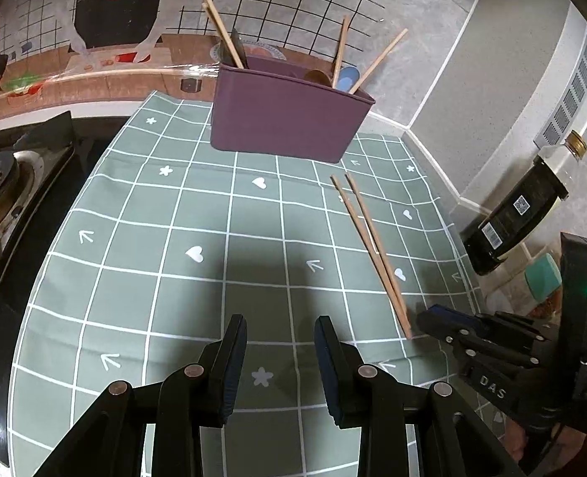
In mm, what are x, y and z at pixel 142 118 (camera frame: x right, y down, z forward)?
(-195, -161, 269)

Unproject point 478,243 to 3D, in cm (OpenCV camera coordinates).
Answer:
(26.9, 0.3, 30.4)

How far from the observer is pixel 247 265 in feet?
0.66

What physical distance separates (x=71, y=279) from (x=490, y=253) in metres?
0.47

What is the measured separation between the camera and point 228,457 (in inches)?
4.20

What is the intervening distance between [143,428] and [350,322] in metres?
0.17

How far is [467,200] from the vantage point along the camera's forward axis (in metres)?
0.32

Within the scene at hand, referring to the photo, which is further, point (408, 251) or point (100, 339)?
point (408, 251)

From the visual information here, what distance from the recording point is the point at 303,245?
23.2 cm

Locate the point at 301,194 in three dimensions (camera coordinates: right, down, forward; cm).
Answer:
(0.9, -4.7, 27.3)

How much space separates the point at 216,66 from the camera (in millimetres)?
319

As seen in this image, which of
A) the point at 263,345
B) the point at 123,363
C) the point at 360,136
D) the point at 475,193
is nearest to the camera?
the point at 123,363

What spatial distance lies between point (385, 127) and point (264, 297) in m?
0.39

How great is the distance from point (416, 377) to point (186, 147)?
33.7cm

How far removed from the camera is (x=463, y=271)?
0.28 metres

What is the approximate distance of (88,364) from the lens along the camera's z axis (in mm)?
109

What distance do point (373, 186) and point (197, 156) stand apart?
0.760ft

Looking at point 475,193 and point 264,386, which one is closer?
point 264,386

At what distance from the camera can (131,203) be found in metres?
0.20

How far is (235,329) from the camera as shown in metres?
0.11

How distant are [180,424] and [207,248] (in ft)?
0.52

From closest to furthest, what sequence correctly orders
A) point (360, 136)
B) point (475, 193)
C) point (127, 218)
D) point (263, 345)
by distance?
point (263, 345) → point (127, 218) → point (475, 193) → point (360, 136)

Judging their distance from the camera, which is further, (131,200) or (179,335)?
(131,200)
